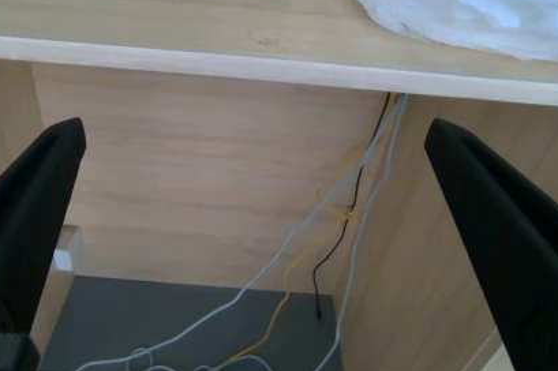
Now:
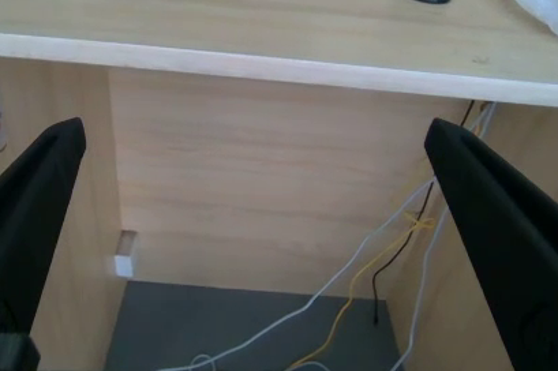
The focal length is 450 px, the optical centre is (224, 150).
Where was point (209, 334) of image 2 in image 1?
[148, 327]
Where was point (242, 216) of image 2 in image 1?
[177, 210]
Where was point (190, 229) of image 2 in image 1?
[128, 223]
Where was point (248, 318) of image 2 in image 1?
[189, 312]
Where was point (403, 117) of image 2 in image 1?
[328, 111]
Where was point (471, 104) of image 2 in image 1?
[387, 96]
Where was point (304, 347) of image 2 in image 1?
[243, 340]
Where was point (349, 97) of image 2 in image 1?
[267, 90]
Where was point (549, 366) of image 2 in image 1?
on the gripper
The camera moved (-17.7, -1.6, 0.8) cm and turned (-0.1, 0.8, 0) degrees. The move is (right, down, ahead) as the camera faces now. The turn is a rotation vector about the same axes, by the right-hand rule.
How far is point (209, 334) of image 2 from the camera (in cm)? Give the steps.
In image 1: (148, 327)
Lens distortion: small
Without the rotation = (148, 327) rotated by (0.1, -0.8, 0) degrees = (142, 327)
Shift in x = 142 − 209 = -67 px
Pixels from centre = 142 − 224 = -82 px
Depth = (focal length × move right − pixels from centre × move ahead) ÷ shift = (450 × (-17.7) − (-82) × 0.8) ÷ (-67) = (-7965 − (-65.6)) ÷ (-67) = -7899.4 ÷ (-67) = 117.9 cm
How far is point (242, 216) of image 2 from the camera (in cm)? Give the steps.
In image 1: (177, 210)
Lens distortion: small
Without the rotation = (177, 210) rotated by (0.1, -0.8, 0) degrees = (171, 209)
Shift in x = 171 − 242 = -71 px
Pixels from centre = 171 − 224 = -53 px
Depth = (focal length × move right − pixels from centre × move ahead) ÷ shift = (450 × (-17.7) − (-53) × 0.8) ÷ (-71) = (-7965 − (-42.4)) ÷ (-71) = -7922.6 ÷ (-71) = 111.6 cm
